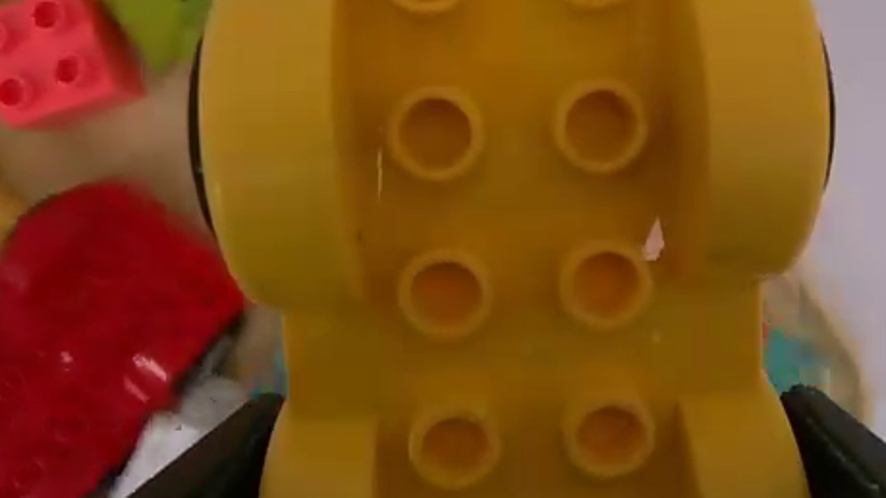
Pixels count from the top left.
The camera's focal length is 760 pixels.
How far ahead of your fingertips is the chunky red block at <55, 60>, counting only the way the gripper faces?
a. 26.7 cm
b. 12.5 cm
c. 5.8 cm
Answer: b. 12.5 cm
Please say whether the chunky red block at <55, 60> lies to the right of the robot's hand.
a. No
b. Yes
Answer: a. No
